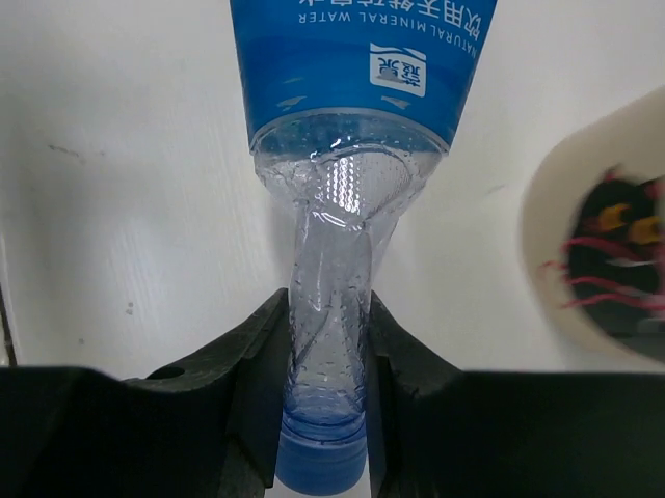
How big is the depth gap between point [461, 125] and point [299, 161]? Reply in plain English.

It's 20.6 centimetres farther away.

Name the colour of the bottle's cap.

Blue

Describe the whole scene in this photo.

A black two-fingered gripper holds a crushed clear plastic water bottle upside down in the picture, with its blue label at the top and its blue cap at the bottom. Behind it is a whitish surface with a few small marks. At the right edge is a blurry, pale rounded object with a dark cartoon-like design that has orange eyes and pink lines.

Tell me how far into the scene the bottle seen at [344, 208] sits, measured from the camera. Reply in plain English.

The depth is 11.5 centimetres.

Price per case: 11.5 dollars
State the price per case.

The price per case is 11.5 dollars.

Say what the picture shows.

A black gripper is holding a squashed plastic water bottle over a whitish surface.

